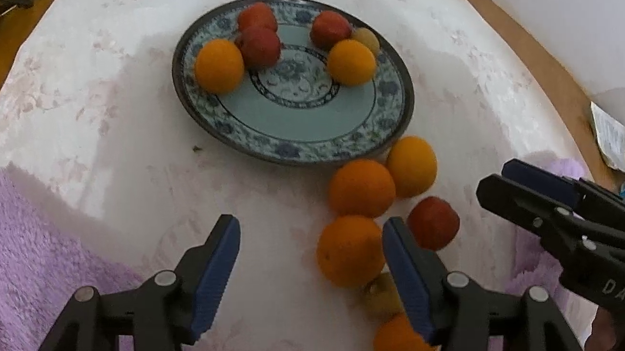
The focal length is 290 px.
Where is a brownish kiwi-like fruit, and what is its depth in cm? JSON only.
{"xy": [381, 292], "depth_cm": 12.7}
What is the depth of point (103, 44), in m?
0.195
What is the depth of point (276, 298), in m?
0.132
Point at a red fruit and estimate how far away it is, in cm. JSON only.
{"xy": [433, 222], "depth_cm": 14.4}
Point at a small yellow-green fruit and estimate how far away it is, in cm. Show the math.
Position in the image: (366, 38)
Opposite edges: (354, 29), (380, 48)
Size in pixels = √((380 − 354)² + (48 − 29)²) = 32 px
Real size ≈ 2.6 cm
Distance = focal length × real size / size in pixels = 290 × 2.6 / 32 = 23.6 cm
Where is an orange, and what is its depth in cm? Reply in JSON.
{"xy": [219, 66], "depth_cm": 16.5}
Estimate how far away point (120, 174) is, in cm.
14.5
